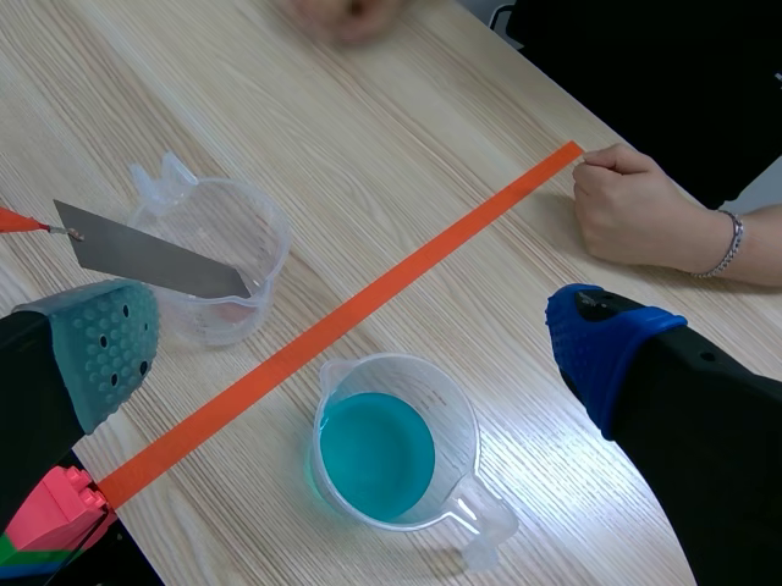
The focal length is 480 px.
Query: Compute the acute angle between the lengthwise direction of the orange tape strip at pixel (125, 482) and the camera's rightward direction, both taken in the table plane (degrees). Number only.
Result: 43
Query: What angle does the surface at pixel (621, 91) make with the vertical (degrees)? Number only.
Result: 4
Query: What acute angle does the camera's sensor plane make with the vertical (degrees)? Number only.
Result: 62
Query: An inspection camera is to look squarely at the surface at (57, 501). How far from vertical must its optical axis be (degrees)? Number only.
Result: 40
